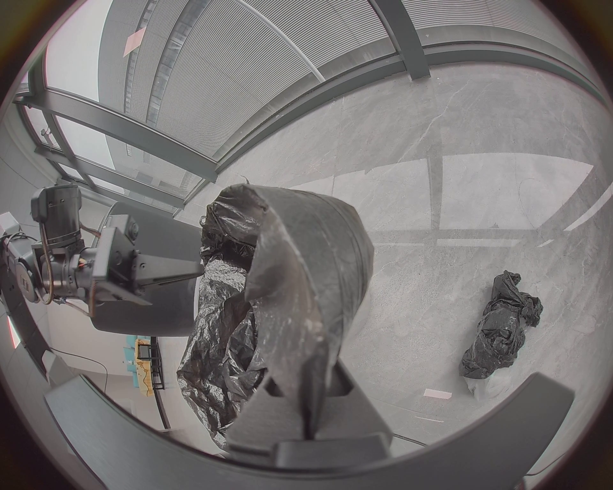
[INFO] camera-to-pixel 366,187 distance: 36.2 centimeters
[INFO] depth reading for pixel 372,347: 27.0 centimeters
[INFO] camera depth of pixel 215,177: 124.4 centimeters
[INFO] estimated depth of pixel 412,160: 30.0 centimeters
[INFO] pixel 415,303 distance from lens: 24.6 centimeters
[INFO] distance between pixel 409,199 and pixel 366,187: 10.6 centimeters
